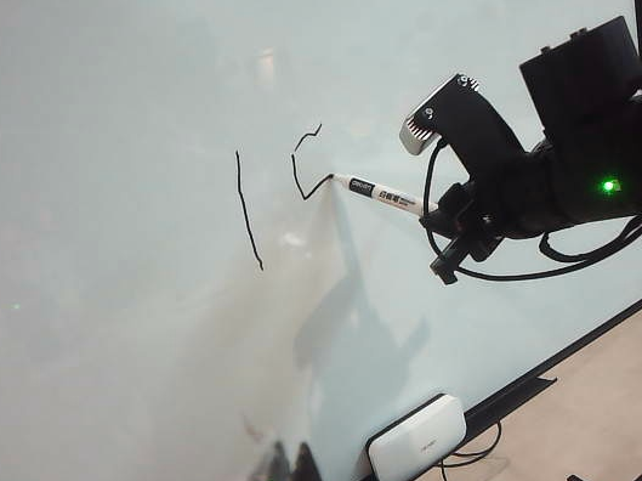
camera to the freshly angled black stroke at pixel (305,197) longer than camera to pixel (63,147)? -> yes
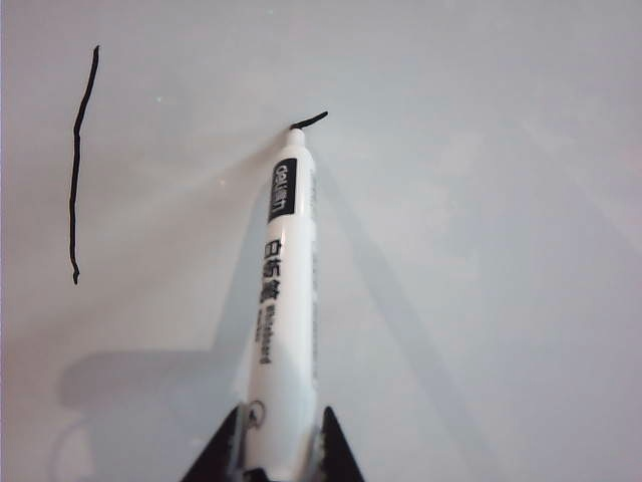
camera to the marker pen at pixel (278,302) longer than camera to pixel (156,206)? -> no
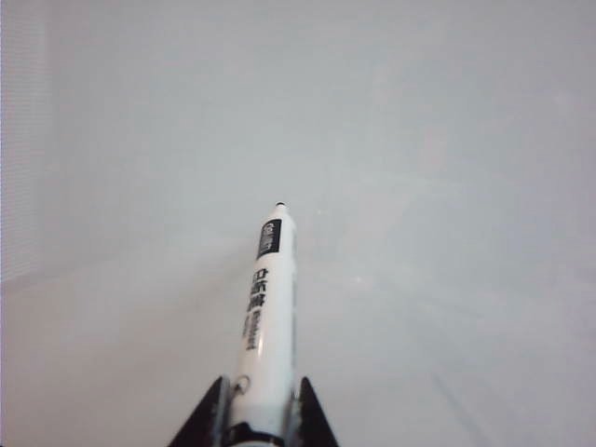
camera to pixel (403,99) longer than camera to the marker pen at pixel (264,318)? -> yes
